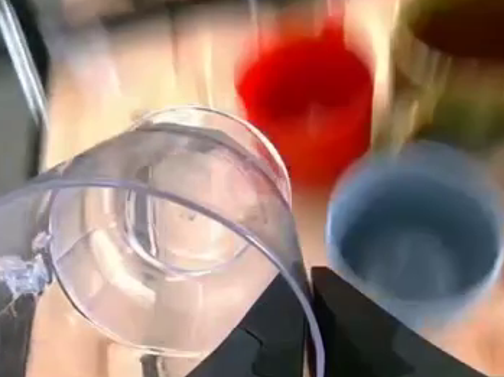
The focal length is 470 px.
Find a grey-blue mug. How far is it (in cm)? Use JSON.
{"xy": [416, 241], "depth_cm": 29.9}
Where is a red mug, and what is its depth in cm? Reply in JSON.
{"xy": [303, 91], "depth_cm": 34.6}
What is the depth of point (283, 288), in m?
0.091
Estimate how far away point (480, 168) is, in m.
0.297
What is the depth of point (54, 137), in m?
0.613
